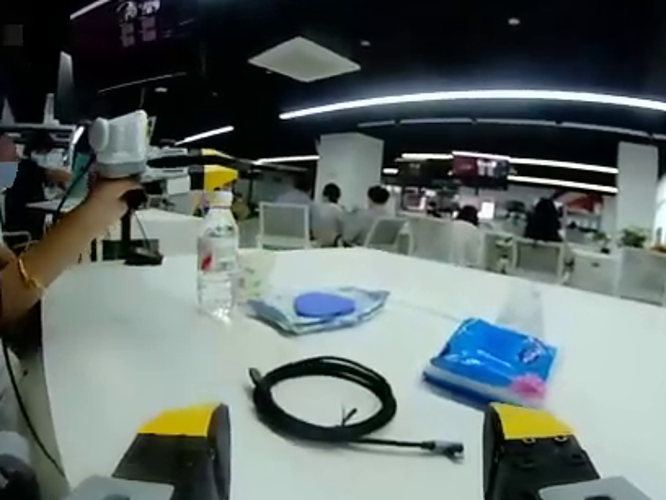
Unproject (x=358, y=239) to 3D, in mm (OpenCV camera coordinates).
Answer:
(245, -103, 3356)

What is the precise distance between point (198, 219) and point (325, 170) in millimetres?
3009

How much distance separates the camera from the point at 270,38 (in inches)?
125.63

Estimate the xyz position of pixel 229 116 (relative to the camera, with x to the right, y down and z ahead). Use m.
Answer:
(-1.644, -2.100, 5.044)

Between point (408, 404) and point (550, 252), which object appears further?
point (550, 252)

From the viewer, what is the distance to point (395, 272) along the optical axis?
3.343 ft

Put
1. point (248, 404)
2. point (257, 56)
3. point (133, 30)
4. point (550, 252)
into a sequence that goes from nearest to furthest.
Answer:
point (248, 404) < point (133, 30) < point (550, 252) < point (257, 56)

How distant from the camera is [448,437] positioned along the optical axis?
0.825 ft

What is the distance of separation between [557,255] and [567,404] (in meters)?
2.764

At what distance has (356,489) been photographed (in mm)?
190

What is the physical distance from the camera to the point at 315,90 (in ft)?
14.968

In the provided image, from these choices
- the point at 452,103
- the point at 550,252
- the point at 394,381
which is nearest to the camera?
the point at 394,381

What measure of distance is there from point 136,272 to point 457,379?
681mm

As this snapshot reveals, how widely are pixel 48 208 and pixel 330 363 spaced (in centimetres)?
89.6

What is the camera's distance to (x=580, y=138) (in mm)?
4071

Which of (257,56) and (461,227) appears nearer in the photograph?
(461,227)

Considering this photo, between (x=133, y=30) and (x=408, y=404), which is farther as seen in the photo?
(x=133, y=30)

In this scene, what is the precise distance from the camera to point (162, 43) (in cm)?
79.5

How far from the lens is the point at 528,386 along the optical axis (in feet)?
0.948

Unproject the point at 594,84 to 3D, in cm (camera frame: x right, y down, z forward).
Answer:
(289.5, -187.7, 272.4)

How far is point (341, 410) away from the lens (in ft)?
0.936

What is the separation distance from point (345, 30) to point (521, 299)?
3.445 m

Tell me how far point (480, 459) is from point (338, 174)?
16.182 feet
